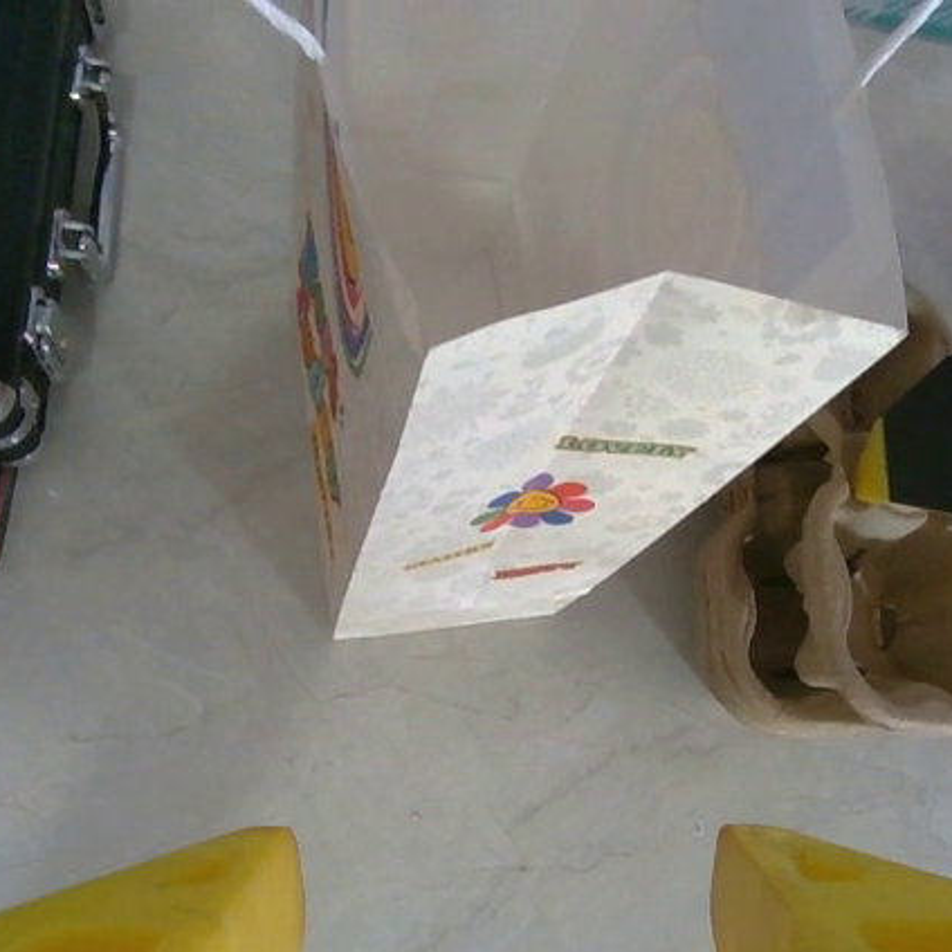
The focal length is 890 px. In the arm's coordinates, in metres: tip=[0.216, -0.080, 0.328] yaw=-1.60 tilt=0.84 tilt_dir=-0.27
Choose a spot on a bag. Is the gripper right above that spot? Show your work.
Bag: at (580, 337)
Spot straight below the gripper: (312, 871)
Offset right in the picture ≈ 0.032 m
Offset up in the picture ≈ 0.106 m
Picture right, in the arm's axes = (cos(yaw), sin(yaw)) = (cos(-1.60), sin(-1.60)) = (-0.029, -1.000)
Picture up, in the arm's axes = (-sin(yaw), cos(yaw)) = (1.000, -0.029)
Move = offset right × picture right + offset up × picture up = 0.032 × (-0.029, -1.000) + 0.106 × (1.000, -0.029) = (0.105, -0.035) m
Target = tip + move = (0.216, -0.080) + (0.105, -0.035) = (0.321, -0.115) m
Length of the move = √(0.105² + (-0.035)²) = 0.111 m
Lined up (within 0.02 m)? 0.111 ≥ 0.02, so no
